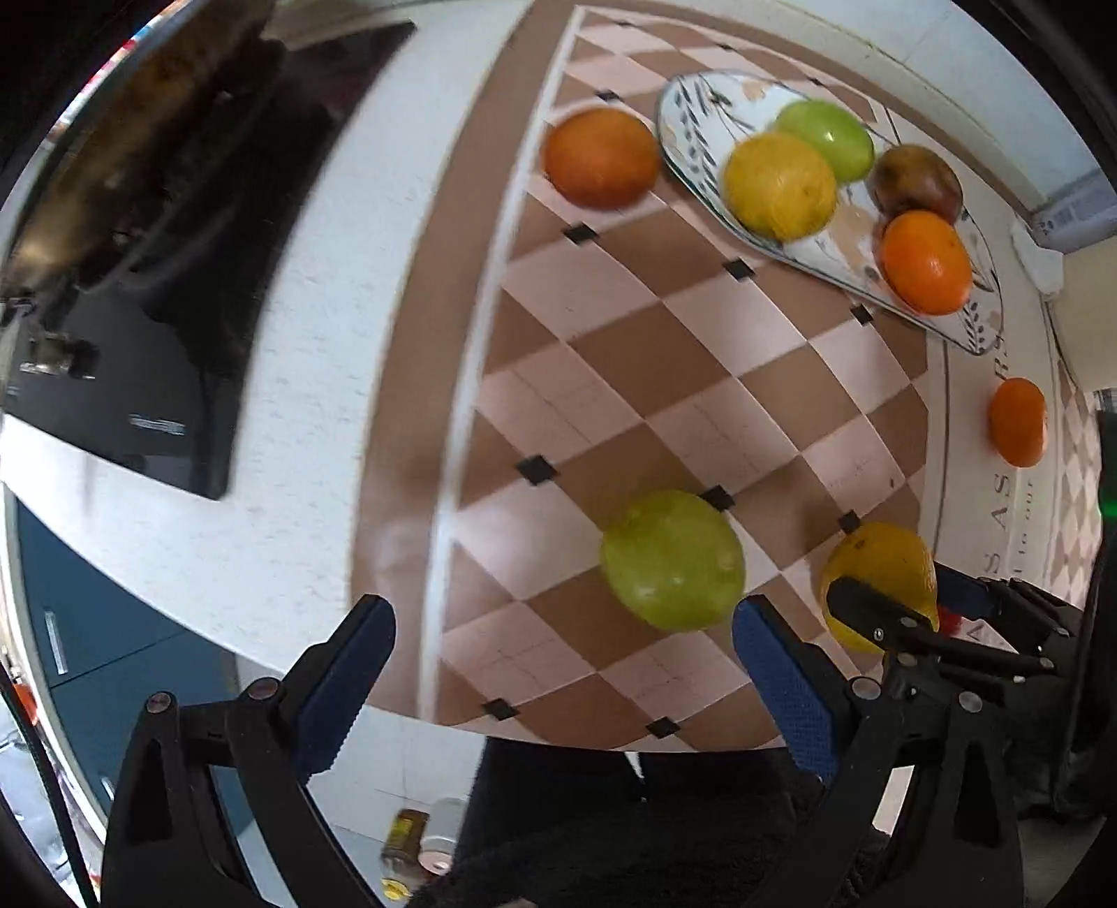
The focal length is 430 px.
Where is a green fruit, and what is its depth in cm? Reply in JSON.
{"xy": [672, 559], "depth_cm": 14.3}
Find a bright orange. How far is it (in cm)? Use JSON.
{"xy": [599, 156], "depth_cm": 14.6}
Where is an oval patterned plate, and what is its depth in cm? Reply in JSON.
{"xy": [707, 133], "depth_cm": 18.0}
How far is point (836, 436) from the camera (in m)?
0.190
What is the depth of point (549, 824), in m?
0.247
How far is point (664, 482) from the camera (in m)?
0.190
